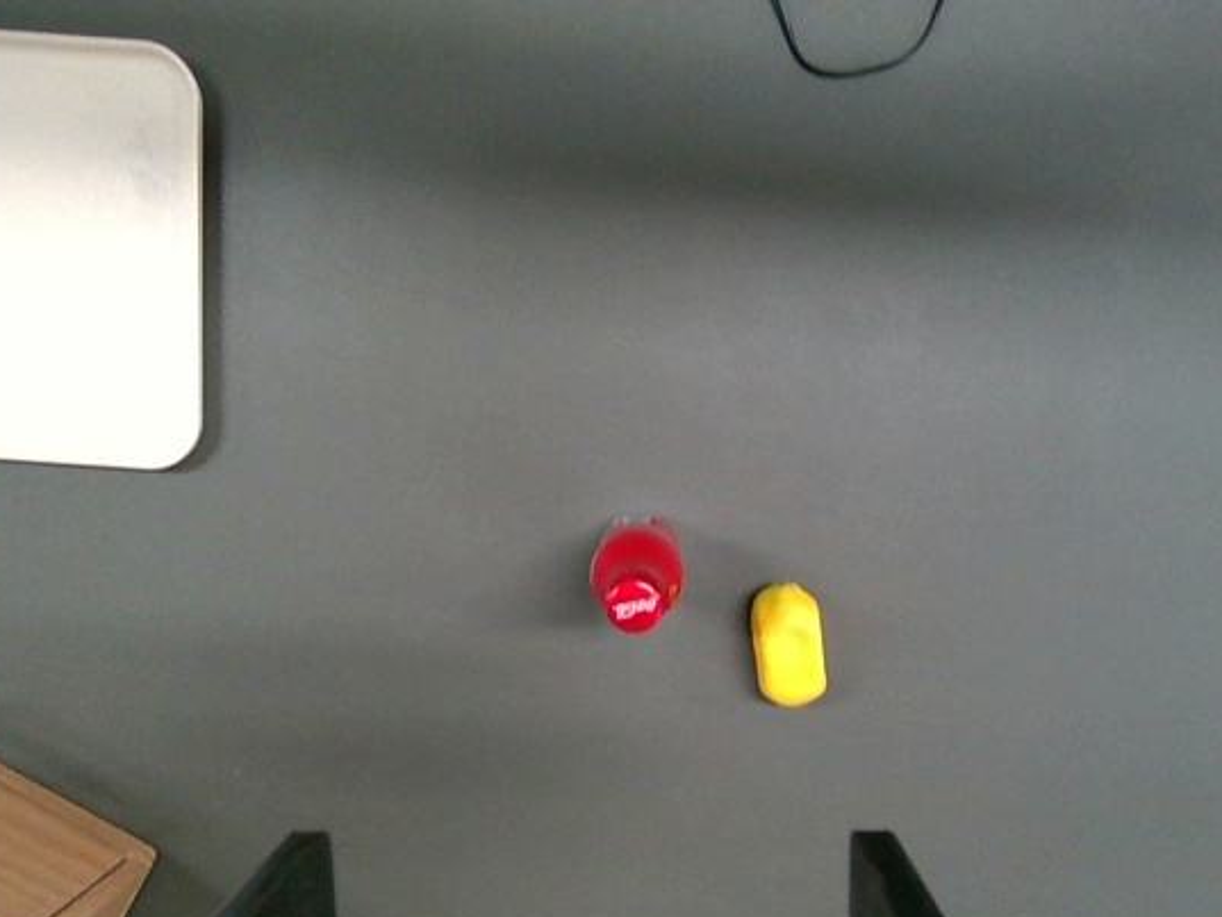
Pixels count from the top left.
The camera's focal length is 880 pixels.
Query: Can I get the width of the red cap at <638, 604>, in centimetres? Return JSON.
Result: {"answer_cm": 2.7}
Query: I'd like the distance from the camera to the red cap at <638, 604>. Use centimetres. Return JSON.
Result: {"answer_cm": 40.9}
